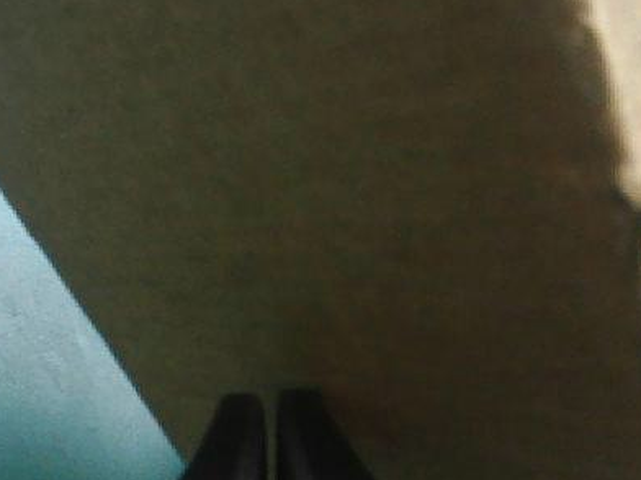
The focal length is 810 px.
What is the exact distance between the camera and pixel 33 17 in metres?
0.10

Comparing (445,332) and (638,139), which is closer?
(638,139)

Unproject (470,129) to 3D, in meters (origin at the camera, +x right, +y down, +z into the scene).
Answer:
(0.015, -0.011, 0.081)

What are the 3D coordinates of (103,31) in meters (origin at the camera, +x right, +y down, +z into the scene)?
(-0.027, -0.026, 0.100)

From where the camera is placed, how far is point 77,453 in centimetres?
38.7

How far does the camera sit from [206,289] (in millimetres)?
122

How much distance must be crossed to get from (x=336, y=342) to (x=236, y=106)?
1.43 inches

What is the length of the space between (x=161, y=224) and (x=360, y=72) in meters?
0.05

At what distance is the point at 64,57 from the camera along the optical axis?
107 mm

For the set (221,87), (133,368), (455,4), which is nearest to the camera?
(455,4)

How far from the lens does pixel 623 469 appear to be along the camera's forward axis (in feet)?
0.32

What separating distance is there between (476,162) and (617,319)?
22 millimetres

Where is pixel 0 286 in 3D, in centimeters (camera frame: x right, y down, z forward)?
(-16.7, 2.4, 41.4)

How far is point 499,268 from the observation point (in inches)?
3.50

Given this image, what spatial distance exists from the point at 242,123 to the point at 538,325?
0.04 metres

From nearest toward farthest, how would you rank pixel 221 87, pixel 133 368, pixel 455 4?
1. pixel 455 4
2. pixel 221 87
3. pixel 133 368

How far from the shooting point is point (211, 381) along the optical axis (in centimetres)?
13.8

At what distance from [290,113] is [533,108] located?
0.03m

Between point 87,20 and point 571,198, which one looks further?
point 87,20

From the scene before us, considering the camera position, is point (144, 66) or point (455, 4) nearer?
point (455, 4)

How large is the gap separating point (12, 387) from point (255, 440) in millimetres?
320

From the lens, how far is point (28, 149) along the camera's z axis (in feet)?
0.41

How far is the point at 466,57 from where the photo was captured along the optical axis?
76 mm
